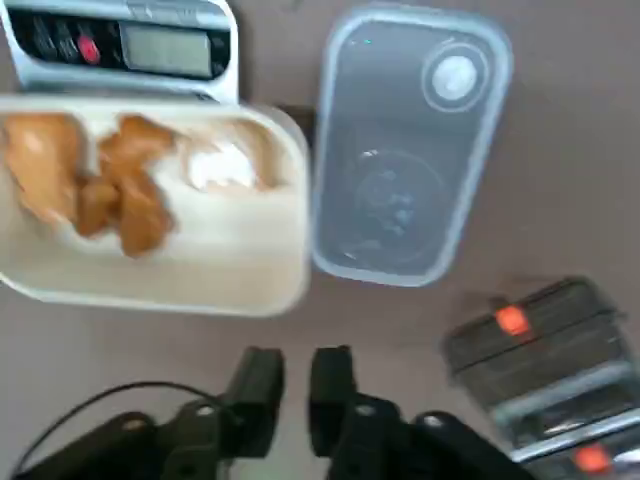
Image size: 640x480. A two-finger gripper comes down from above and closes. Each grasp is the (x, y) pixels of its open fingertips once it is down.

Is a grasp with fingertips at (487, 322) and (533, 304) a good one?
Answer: Yes

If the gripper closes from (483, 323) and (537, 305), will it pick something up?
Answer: Yes

